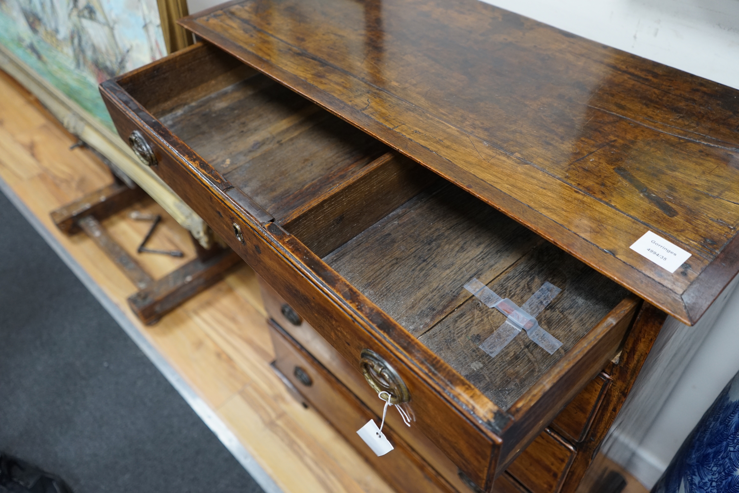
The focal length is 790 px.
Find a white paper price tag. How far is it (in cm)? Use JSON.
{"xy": [660, 251], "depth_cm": 96.4}
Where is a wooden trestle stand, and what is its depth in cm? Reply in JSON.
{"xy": [147, 286], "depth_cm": 202.6}
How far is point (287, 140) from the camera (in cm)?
141.0
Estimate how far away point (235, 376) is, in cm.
188.2
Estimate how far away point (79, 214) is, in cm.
221.7
